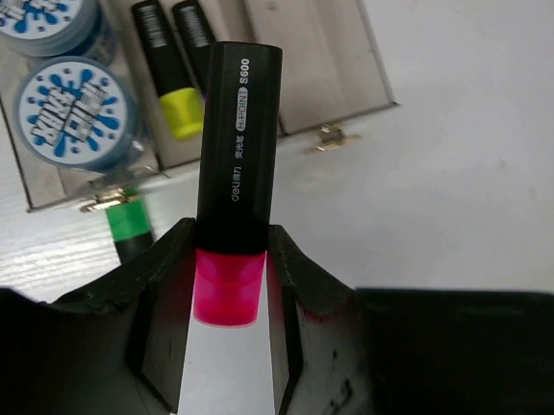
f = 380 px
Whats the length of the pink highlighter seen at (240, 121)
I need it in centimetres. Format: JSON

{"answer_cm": 10.4}

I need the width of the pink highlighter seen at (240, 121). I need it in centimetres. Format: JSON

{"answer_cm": 2.7}

